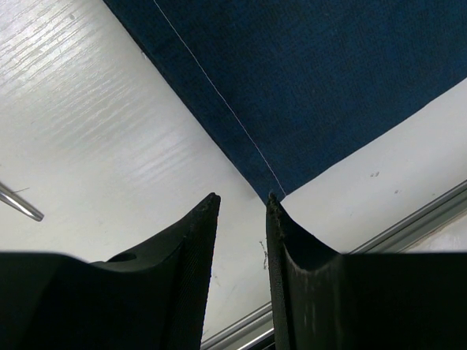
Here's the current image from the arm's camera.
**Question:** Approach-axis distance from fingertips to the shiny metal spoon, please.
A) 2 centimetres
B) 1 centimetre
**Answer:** A

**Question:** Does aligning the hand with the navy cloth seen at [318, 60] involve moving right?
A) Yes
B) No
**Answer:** A

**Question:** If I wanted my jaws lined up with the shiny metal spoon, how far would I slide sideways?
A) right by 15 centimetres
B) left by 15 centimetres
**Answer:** B

